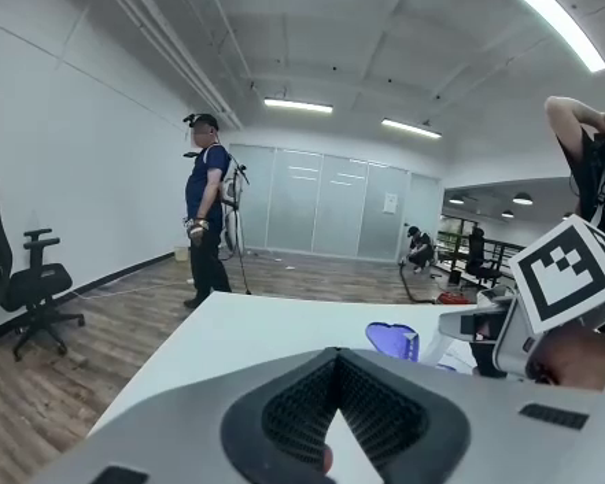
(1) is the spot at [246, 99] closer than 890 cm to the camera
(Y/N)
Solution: Y
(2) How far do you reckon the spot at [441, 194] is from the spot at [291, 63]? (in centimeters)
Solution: Just about 444.7 cm.
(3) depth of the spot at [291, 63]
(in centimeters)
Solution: About 322.2 cm.
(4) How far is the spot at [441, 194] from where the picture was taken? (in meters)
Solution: Roughly 4.459 m from the viewpoint.
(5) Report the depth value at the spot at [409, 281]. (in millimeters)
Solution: Maybe 3314 mm.
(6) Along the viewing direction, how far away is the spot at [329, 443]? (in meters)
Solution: It's roughly 0.160 m from the lens.
